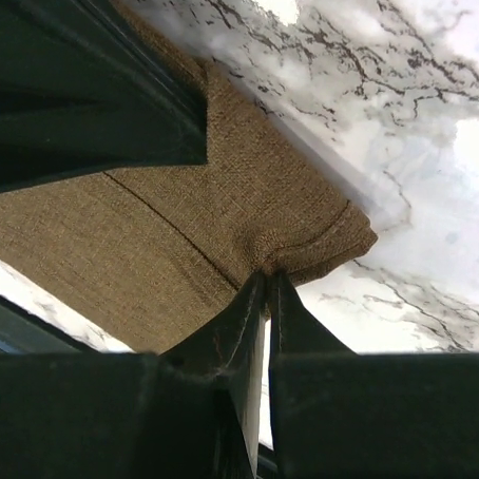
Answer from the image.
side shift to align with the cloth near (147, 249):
Left 5.4cm.
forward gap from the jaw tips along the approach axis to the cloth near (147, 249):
2.7cm.
